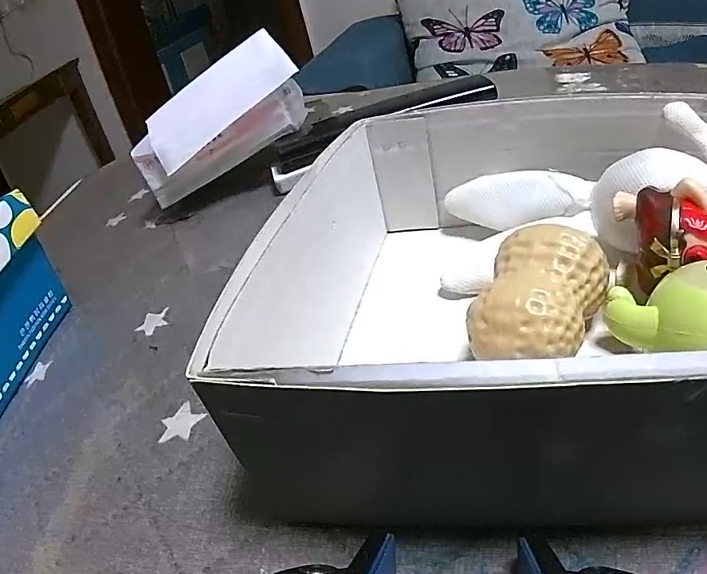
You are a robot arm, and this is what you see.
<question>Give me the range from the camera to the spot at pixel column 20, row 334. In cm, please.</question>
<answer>34.4 centimetres</answer>
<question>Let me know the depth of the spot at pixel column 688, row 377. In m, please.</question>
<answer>0.110 metres</answer>
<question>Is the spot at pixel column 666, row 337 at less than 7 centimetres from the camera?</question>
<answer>nope</answer>
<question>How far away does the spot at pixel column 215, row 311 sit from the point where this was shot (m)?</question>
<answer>0.183 metres</answer>
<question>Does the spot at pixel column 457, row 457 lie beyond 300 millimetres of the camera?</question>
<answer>nope</answer>
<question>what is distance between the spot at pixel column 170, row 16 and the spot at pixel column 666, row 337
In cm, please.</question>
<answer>368.8 centimetres</answer>
